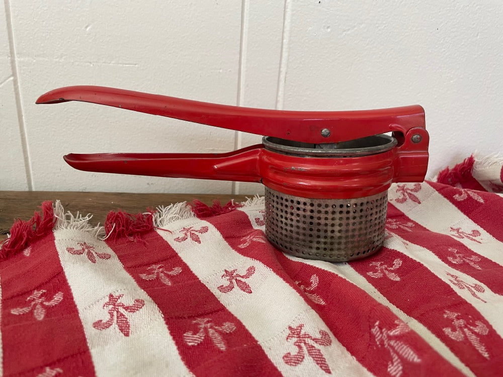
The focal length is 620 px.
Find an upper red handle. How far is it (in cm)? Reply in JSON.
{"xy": [251, 116], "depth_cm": 39.3}
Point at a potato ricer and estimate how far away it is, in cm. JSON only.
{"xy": [290, 164], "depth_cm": 38.7}
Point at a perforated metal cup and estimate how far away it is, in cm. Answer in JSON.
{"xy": [327, 215], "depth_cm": 39.1}
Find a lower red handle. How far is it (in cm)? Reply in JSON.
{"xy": [175, 164], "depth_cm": 41.3}
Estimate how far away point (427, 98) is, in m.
0.555
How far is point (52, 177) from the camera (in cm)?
52.2
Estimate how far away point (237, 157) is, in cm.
41.6
